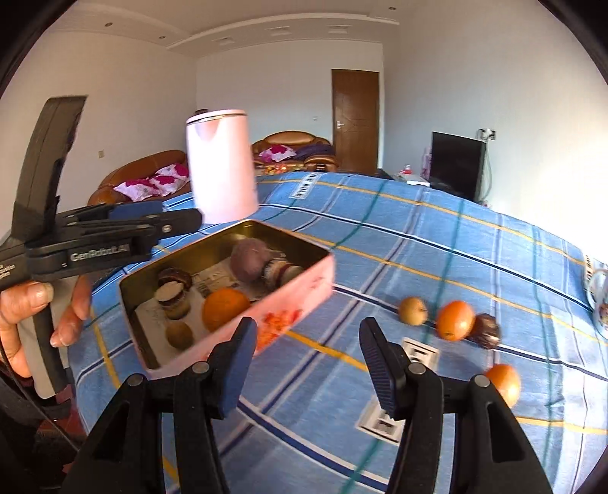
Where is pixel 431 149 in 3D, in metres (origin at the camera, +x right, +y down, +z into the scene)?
(1.149, -1.041, 1.757)

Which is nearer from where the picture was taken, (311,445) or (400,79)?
(311,445)

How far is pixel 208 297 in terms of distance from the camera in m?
0.20

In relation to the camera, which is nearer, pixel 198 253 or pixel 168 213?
pixel 168 213

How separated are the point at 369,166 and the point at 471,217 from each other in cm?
432.3

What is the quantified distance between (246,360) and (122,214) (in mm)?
174

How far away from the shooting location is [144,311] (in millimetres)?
218

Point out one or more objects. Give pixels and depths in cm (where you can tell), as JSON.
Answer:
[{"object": "purple round fruit", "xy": [249, 258], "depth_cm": 24.4}, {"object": "pink kettle", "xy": [222, 167], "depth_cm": 37.8}, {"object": "dark fruit", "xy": [486, 330], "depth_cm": 15.9}, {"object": "kiwi", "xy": [179, 334], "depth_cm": 18.1}, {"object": "mug", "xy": [600, 300]}, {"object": "pink metal tray", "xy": [304, 285], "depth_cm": 20.3}]

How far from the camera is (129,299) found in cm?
21.2

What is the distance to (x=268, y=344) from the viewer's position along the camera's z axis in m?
0.19

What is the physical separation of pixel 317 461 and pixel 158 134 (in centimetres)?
410.4

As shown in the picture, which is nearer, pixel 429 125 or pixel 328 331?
pixel 328 331

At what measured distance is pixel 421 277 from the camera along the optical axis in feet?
0.86

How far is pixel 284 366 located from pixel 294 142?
3.88m

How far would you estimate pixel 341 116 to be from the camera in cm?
365.0

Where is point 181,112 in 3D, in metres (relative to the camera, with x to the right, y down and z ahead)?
(-2.225, -2.643, 3.057)

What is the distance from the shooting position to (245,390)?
15.3cm

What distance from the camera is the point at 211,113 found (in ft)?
1.06
